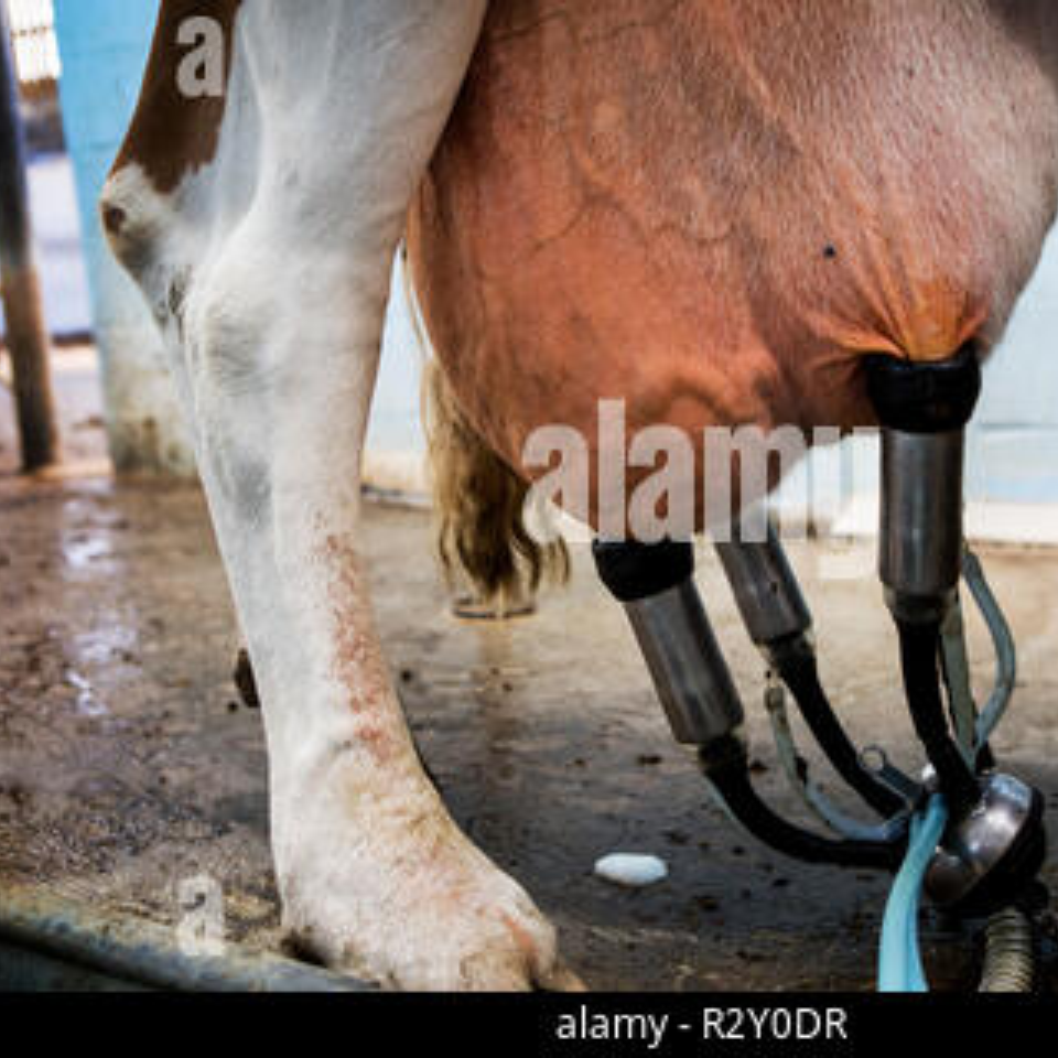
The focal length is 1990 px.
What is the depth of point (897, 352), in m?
1.22
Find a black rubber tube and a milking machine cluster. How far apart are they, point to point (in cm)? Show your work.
Black rubber tube: at (778, 828), depth ≈ 137.8 cm
Milking machine cluster: at (920, 586), depth ≈ 125.1 cm
Difference in the image plane ≈ 19.1 cm
Depth difference = 137.8 - 125.1 = 12.7 cm
Distance = √(difference in the image plane² + depth difference²) = √(19.1² + 12.7²) = 22.9 cm
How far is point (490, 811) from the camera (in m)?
1.66
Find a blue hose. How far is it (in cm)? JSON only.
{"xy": [907, 904], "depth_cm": 125.2}
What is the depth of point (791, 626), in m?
1.43
